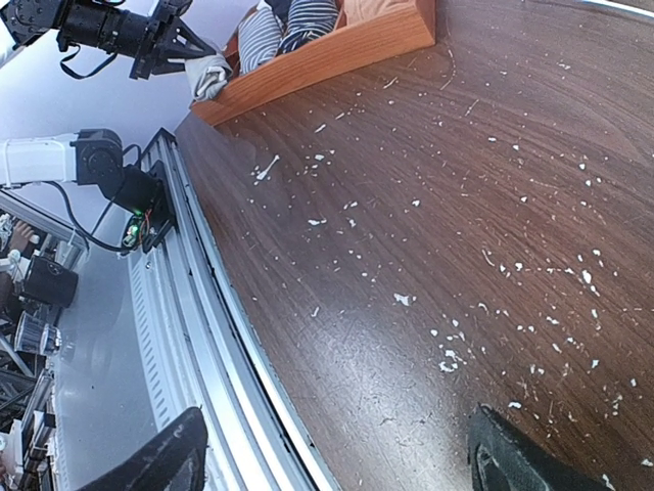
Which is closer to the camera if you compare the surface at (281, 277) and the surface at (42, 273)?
The surface at (281, 277)
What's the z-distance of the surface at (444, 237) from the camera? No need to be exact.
21 centimeters
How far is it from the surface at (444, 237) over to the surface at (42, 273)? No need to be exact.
74 centimeters
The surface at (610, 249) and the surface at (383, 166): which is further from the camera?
The surface at (383, 166)
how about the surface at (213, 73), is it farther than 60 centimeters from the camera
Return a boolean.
False
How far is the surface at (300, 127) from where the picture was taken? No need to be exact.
34 centimeters
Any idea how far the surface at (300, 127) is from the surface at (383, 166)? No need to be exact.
13 centimeters
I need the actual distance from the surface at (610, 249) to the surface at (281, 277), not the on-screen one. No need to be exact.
23 centimeters
